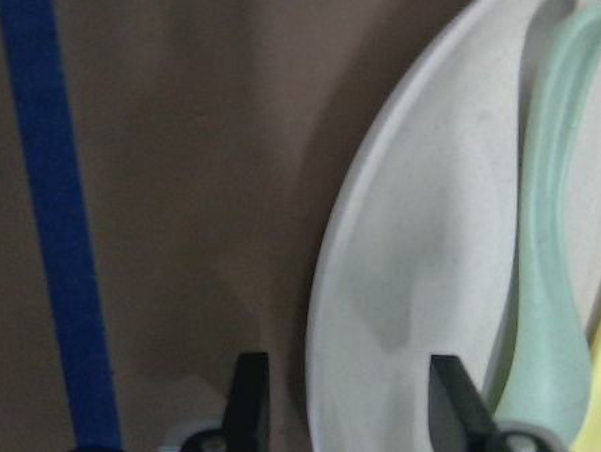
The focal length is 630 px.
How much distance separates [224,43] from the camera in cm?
14.3

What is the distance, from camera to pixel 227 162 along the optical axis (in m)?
0.15

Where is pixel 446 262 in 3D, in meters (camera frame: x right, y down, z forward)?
(0.043, 0.011, 0.186)

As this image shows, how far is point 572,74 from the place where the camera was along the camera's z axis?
0.17m

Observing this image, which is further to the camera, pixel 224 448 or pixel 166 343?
pixel 166 343

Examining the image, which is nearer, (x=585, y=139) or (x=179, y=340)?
(x=179, y=340)

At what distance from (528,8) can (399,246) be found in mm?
74

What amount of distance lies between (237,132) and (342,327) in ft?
0.20

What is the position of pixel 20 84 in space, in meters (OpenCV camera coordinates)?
(-0.057, -0.029, 0.127)

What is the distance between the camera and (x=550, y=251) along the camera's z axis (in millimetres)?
192

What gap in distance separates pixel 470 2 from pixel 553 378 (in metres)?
0.12

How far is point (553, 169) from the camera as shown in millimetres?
185

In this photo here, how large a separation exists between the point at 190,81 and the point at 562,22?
0.346ft

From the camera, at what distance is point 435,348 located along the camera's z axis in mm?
194

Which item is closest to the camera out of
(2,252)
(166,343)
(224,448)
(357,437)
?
(224,448)

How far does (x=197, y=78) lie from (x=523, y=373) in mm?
135

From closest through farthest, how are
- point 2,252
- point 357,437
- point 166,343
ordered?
point 2,252 < point 166,343 < point 357,437

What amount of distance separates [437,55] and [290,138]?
43 millimetres

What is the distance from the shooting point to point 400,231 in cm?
17.5

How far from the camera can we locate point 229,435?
4.53 inches

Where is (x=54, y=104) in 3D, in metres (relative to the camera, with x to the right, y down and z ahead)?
(-0.052, -0.026, 0.131)

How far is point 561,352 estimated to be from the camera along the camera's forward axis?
19.9cm

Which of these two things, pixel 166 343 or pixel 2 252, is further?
pixel 166 343
